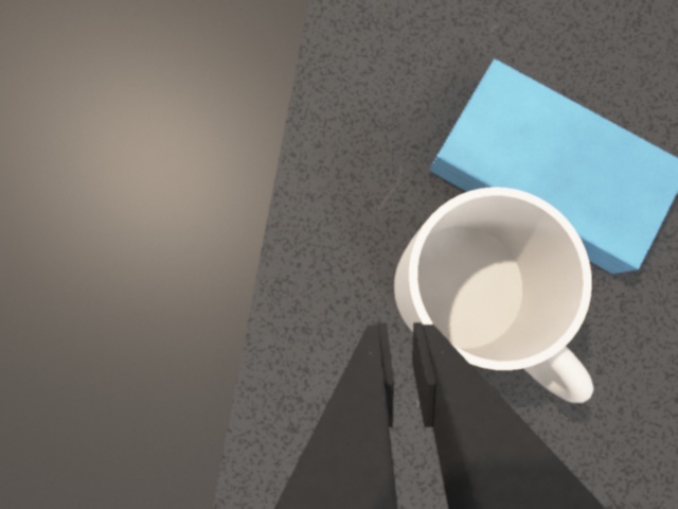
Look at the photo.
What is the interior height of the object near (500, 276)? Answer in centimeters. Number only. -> 5.6
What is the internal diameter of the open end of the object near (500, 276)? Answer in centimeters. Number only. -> 6.4
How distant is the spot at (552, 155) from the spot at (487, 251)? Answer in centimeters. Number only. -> 5.6
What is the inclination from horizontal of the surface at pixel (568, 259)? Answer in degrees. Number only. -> 90
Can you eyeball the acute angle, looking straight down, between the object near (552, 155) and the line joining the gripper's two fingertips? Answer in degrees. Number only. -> 31
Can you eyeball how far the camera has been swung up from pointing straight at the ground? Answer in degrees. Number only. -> 8
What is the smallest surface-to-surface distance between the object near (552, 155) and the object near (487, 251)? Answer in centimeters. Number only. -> 1.3
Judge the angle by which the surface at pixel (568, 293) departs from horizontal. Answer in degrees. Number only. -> 89
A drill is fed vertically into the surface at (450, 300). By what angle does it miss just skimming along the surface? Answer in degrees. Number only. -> 90
